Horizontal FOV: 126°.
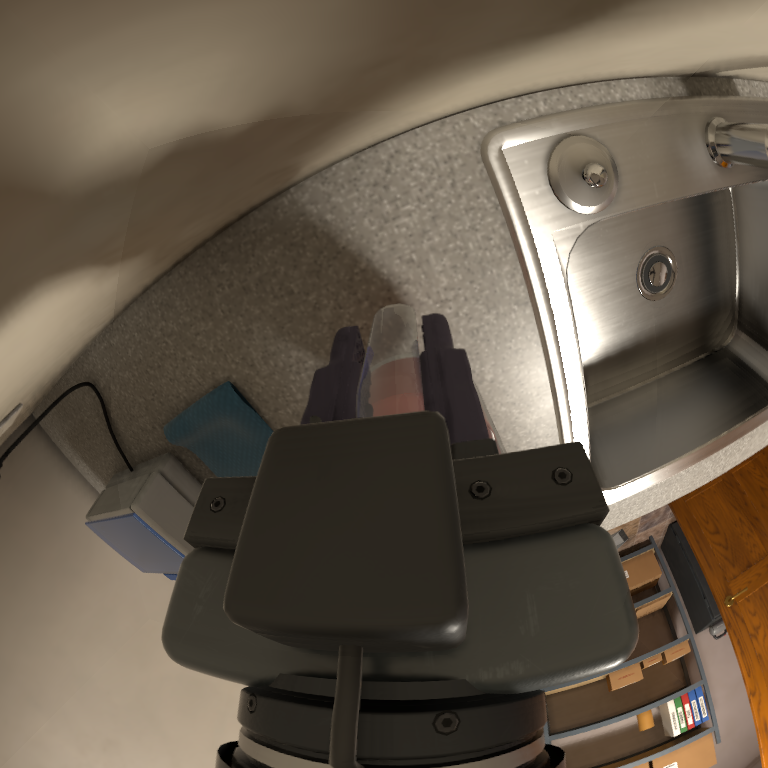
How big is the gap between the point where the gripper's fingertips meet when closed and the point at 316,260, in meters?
0.156

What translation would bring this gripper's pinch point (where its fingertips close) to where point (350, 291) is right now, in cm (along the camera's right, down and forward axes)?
(-3.3, -6.1, 12.9)

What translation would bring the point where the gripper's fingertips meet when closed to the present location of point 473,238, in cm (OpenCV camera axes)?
(6.7, -10.0, 9.9)

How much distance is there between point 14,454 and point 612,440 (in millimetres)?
1024

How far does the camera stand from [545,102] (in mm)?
188

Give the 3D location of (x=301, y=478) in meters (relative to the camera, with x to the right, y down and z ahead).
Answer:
(-0.012, 0.014, 0.050)

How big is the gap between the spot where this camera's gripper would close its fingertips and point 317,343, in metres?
0.172

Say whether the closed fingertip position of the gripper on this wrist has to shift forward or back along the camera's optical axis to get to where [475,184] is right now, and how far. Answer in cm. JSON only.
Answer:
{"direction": "forward", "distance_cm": 7.6}

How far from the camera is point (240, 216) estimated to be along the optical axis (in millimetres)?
251

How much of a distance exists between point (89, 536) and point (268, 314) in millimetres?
596

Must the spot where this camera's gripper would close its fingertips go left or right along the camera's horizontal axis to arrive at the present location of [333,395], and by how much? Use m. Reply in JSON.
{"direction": "left", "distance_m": 0.022}

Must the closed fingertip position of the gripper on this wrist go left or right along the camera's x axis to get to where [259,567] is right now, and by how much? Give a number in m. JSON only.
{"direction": "left", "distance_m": 0.021}

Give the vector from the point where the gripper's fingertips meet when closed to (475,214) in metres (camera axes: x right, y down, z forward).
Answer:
(0.067, -0.117, 0.089)

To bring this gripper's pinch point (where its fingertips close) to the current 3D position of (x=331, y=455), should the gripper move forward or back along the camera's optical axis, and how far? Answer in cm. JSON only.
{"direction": "back", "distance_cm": 10.5}

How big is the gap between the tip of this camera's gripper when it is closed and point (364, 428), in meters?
0.105

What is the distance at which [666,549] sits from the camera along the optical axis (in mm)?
2085

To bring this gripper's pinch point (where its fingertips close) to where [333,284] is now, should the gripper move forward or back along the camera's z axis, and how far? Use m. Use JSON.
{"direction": "forward", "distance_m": 0.127}

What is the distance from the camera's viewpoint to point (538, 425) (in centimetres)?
35.5

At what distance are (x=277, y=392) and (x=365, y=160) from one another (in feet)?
0.772

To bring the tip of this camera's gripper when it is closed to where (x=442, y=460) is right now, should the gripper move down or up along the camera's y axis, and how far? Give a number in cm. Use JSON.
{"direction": "down", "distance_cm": 2.8}
